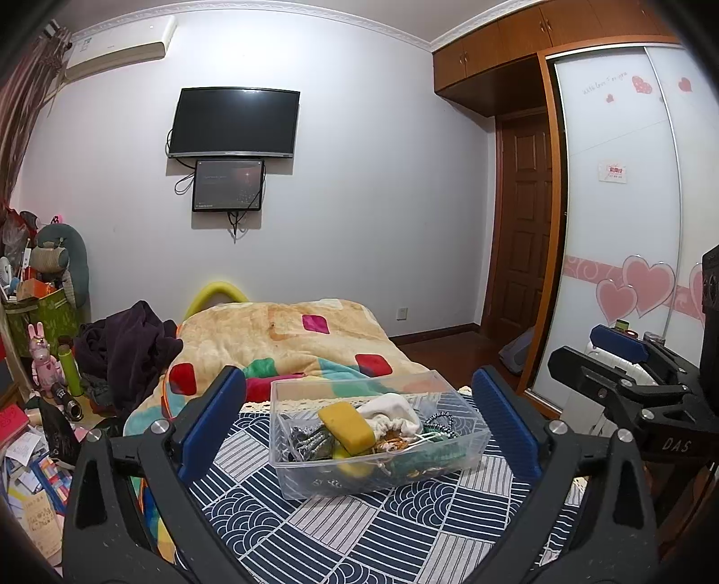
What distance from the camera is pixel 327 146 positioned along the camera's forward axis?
1.534 m

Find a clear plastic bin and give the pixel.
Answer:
(468, 416)

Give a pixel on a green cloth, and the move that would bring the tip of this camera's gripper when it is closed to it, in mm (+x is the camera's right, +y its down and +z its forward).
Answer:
(427, 456), offset (74, 149, 129)

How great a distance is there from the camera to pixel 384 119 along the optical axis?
163.4cm

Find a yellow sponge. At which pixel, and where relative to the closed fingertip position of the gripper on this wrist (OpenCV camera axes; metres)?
(346, 425), offset (-0.014, 0.105, 0.132)

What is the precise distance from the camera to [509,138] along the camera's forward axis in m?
1.865

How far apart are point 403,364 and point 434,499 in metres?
0.490

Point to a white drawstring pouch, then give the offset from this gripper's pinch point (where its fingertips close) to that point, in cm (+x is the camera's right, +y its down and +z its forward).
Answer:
(396, 411), offset (4.2, 10.8, 17.2)

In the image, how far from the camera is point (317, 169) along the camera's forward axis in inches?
60.79

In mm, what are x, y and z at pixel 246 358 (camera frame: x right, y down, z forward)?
(-307, 183, 688)

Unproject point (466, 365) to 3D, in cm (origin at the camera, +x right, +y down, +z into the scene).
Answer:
(76.4, 54.0, 185.0)

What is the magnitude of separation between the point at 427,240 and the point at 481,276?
72.8 centimetres

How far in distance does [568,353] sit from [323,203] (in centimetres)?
164.5

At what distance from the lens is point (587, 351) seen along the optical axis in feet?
2.152

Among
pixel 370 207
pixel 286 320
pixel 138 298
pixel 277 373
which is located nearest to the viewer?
pixel 277 373

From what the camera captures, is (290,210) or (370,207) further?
(370,207)

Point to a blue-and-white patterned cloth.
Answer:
(360, 530)

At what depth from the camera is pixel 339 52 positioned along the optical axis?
1.368 metres

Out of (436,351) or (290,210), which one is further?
(436,351)

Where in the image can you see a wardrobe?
[629,202]

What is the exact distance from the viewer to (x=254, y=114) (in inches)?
48.70

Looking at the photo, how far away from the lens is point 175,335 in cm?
73.7

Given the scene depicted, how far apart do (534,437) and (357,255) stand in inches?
69.30
